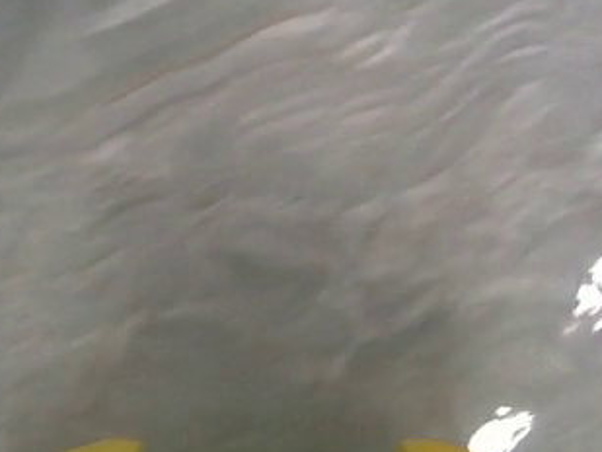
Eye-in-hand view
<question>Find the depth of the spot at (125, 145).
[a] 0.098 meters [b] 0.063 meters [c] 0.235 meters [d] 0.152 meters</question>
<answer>a</answer>
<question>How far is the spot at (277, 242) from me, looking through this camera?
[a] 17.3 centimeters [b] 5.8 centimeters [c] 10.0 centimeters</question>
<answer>c</answer>
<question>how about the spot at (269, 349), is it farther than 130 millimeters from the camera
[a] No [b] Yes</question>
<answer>a</answer>
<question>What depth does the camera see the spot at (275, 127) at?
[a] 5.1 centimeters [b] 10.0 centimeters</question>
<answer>b</answer>
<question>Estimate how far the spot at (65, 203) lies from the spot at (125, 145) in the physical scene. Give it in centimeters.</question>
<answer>1.1 centimeters</answer>
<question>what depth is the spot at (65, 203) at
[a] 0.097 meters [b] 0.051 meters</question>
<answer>a</answer>
